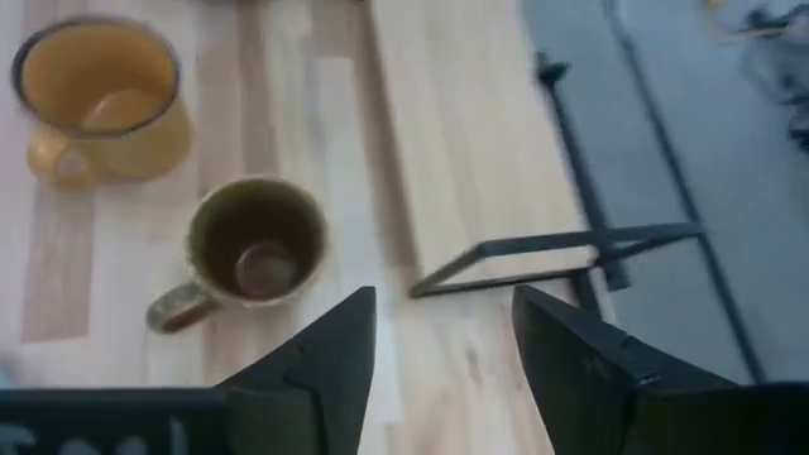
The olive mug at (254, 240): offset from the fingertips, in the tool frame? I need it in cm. left: 15.7 / down: 9.4 / forward: 27.2
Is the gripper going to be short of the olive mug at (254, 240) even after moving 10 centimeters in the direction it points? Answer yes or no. Yes
